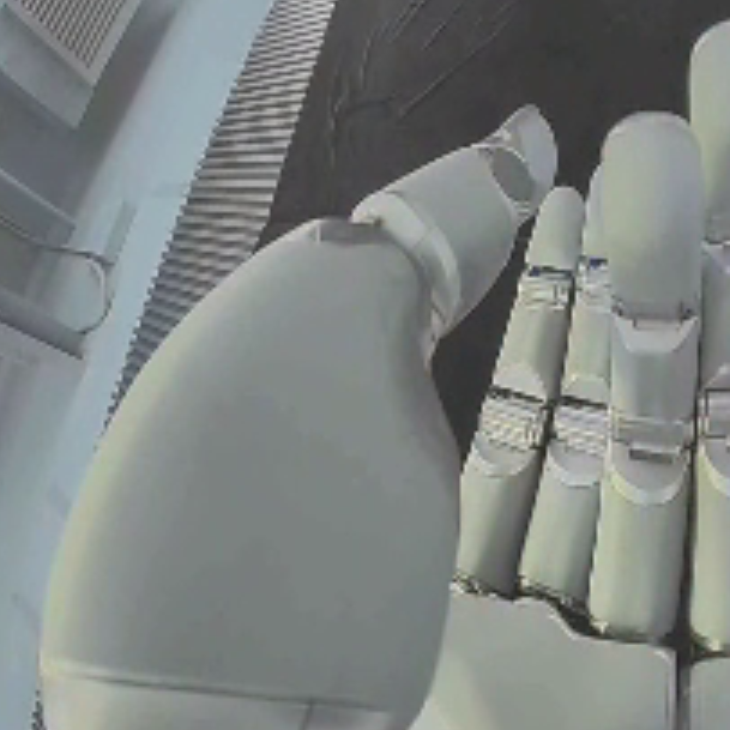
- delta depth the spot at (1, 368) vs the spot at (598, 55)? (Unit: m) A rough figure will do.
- 0.8 m
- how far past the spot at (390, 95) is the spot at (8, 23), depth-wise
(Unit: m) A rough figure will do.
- 0.3 m
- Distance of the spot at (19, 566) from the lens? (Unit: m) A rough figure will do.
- 1.4 m
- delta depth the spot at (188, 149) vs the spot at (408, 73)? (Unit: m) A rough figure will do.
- 0.4 m
